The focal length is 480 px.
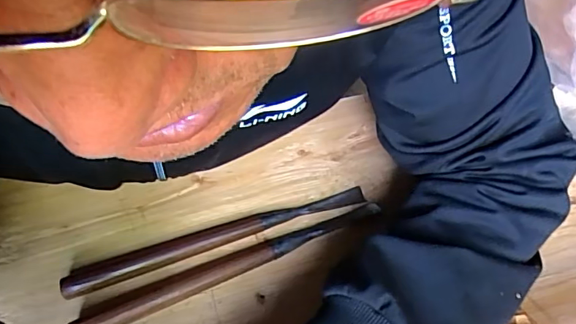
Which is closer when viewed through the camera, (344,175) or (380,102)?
(380,102)

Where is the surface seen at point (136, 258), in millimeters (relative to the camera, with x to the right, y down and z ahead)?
(-122, 78, 389)

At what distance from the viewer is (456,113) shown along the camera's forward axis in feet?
1.022

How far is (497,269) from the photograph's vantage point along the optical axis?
29.1 cm

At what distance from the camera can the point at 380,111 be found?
351 millimetres

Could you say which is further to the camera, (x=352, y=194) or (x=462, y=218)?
(x=352, y=194)

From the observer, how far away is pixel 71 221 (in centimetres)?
42.1

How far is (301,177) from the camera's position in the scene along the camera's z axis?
1.505 ft

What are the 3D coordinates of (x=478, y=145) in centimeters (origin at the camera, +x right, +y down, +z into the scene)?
(12.7, -1.1, 31.9)

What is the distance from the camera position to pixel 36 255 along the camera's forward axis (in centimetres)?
40.0

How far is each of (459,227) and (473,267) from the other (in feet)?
0.110

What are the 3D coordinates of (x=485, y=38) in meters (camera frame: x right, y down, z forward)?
(0.119, -0.074, 0.290)

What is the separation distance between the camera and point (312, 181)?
45.5 centimetres

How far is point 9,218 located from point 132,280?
13.5 centimetres

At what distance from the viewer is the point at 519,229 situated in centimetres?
31.8

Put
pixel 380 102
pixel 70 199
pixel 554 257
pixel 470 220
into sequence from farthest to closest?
pixel 70 199
pixel 554 257
pixel 380 102
pixel 470 220

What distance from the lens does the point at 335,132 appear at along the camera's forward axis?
1.621 ft

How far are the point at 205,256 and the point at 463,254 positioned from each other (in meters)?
0.209

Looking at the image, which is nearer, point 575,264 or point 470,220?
point 470,220

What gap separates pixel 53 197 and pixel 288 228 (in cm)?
21.3

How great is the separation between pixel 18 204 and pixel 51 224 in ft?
0.131

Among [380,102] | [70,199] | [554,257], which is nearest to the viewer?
[380,102]

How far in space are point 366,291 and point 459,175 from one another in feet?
0.375
